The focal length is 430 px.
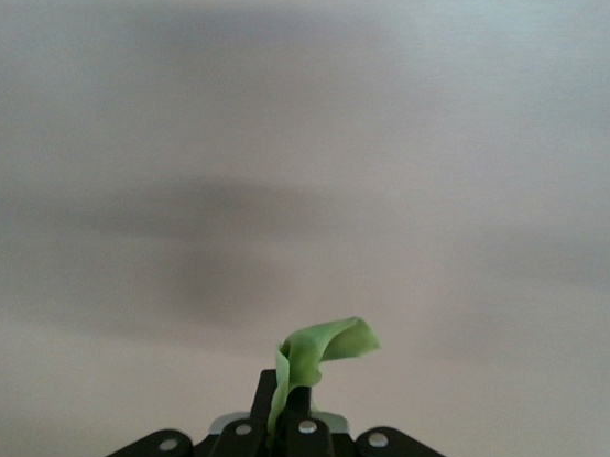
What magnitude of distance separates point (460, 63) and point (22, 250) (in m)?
0.341

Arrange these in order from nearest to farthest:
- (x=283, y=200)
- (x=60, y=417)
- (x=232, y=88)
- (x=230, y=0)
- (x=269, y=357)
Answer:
(x=230, y=0) < (x=232, y=88) < (x=283, y=200) < (x=269, y=357) < (x=60, y=417)

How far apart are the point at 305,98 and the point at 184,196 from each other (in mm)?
109

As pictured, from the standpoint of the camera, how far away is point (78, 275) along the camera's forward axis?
339mm

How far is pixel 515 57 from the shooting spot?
23.9cm

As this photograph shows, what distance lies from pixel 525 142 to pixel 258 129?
0.167 meters

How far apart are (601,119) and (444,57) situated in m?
0.103

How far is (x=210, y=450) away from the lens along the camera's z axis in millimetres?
113

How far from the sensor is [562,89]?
24.4 centimetres

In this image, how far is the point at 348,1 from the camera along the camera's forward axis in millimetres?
236

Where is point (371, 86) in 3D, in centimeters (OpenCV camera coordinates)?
(4.0, -8.5, 25.5)

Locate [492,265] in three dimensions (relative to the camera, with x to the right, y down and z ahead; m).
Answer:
(0.134, 0.027, 0.299)

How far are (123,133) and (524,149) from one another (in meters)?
0.257

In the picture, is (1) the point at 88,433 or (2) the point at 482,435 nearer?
(2) the point at 482,435

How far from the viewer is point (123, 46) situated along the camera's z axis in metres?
0.259

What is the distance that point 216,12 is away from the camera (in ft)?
0.804

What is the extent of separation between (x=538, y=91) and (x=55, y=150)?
0.312 meters

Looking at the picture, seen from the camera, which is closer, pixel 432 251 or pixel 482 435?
pixel 432 251

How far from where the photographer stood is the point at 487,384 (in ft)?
1.145

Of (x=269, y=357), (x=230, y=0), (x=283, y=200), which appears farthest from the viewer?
(x=269, y=357)

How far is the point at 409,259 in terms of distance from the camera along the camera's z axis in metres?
0.303

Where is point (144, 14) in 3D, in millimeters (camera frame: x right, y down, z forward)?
(-93, -124, 250)

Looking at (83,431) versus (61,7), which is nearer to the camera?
(61,7)
